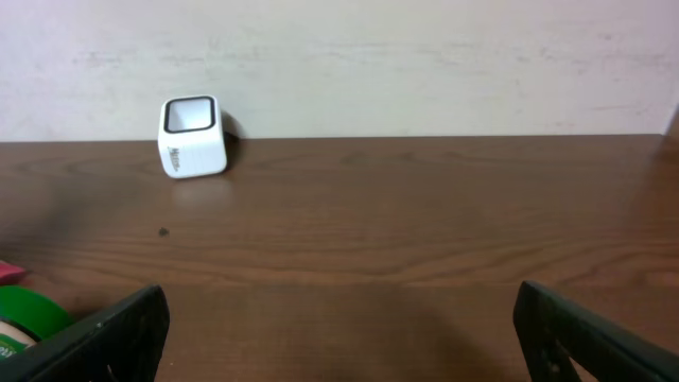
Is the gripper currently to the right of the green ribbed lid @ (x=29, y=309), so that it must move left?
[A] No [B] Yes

[B] Yes

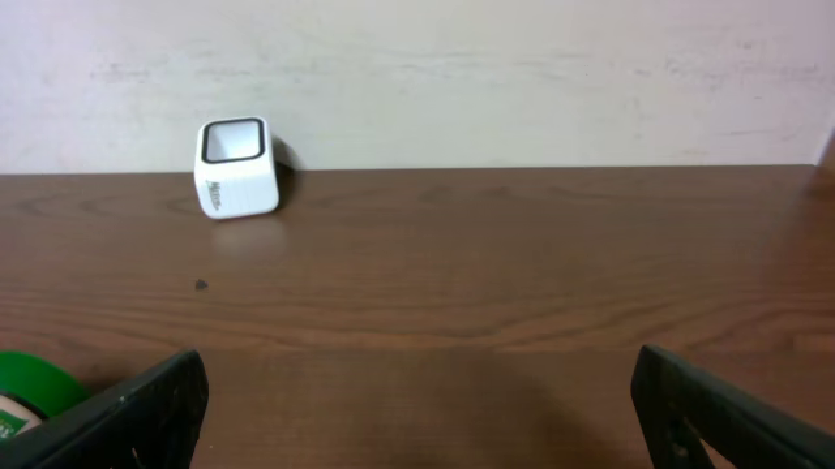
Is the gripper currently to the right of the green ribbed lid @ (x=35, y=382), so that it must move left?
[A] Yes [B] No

[A] Yes

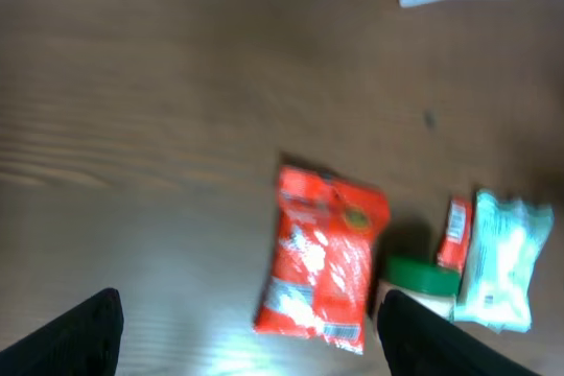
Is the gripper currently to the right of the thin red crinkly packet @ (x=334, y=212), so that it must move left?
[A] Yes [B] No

[B] No

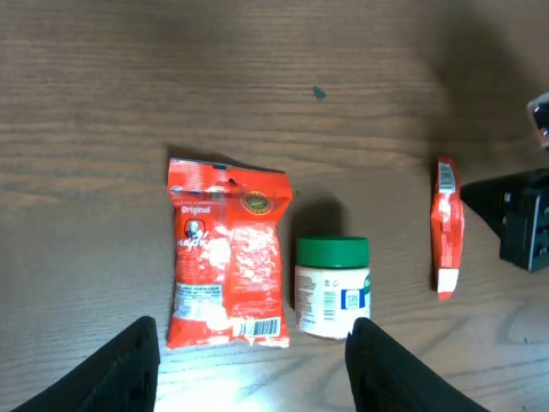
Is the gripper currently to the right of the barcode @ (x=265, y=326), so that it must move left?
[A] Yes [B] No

[B] No

